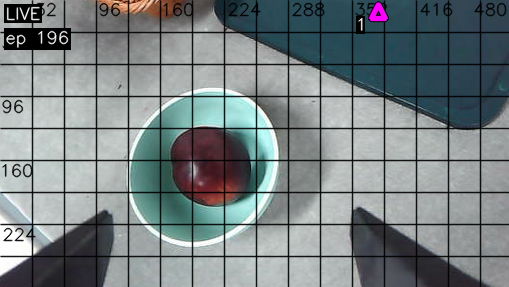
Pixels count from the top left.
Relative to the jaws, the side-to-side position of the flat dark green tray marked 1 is 12.6 cm to the right.
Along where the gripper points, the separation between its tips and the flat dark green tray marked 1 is 28.1 cm.
